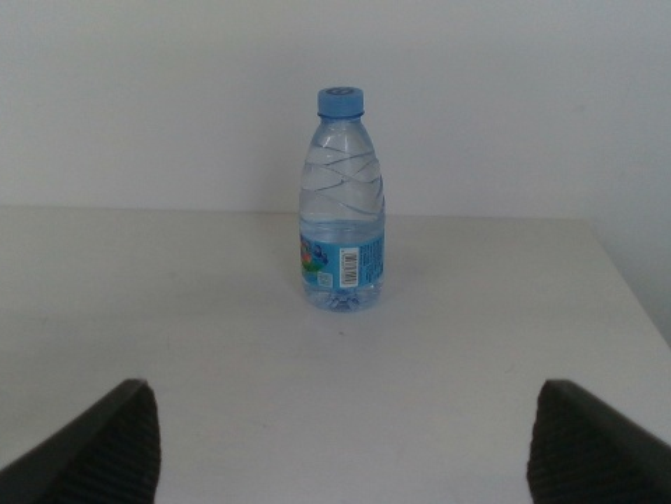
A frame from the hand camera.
Prompt: What's the distance to the bottle at x=340, y=193 from the camera position?
Response: 453 mm.

